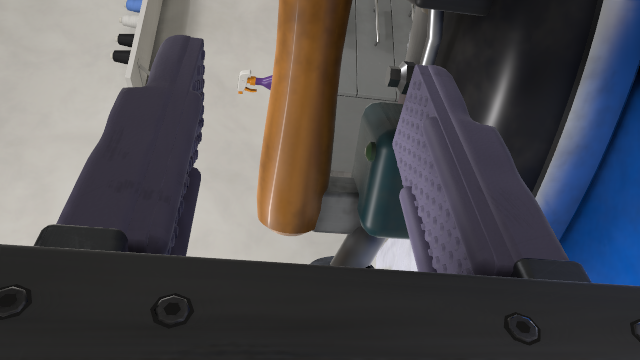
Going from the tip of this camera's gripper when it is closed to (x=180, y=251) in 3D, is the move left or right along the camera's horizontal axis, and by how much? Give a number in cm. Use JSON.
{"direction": "left", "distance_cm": 2.5}

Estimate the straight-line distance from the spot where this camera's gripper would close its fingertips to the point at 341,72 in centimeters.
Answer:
166.8

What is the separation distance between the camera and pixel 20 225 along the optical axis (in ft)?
6.373

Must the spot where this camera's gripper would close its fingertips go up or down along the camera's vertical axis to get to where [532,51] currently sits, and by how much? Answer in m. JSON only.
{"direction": "up", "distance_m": 0.019}

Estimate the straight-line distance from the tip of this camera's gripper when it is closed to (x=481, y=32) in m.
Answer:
0.079

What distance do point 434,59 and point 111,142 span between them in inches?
5.62

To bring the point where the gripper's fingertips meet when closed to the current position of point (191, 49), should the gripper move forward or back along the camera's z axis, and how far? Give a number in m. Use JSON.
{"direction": "back", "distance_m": 0.019}

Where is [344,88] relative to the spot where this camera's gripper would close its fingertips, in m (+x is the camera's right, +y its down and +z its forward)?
(0.086, -0.281, 1.602)

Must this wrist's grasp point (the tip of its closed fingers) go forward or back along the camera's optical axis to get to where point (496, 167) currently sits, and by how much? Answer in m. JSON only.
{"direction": "back", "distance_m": 0.040}

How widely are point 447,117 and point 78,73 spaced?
8.004 feet

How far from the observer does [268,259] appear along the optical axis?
80.09 inches

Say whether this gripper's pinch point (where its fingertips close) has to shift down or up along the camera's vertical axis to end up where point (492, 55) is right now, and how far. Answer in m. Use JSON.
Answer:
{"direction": "up", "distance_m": 0.019}

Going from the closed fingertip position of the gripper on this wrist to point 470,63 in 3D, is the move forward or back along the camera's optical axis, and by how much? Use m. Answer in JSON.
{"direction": "forward", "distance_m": 0.045}

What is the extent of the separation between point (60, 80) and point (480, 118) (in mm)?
2390

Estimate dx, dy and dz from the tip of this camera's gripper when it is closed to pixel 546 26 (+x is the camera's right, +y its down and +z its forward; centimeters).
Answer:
(7.9, -2.6, 2.2)

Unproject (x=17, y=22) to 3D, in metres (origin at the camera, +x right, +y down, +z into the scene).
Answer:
(-1.346, -0.701, 2.338)

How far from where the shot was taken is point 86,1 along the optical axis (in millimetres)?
2450

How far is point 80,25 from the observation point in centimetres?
238.4

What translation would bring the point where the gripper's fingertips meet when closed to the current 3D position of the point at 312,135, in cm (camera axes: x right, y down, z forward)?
(0.1, 0.4, 8.5)

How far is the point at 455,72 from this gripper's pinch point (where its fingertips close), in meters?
0.080
